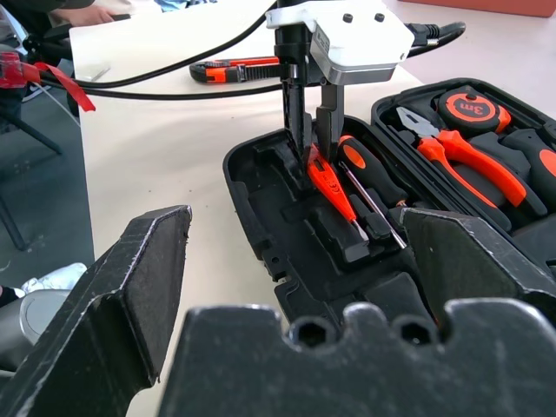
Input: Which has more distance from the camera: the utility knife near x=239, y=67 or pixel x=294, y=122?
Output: The utility knife near x=239, y=67.
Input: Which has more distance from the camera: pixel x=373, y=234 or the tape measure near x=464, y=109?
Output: The tape measure near x=464, y=109.
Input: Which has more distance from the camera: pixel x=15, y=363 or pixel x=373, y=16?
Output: Pixel x=15, y=363.
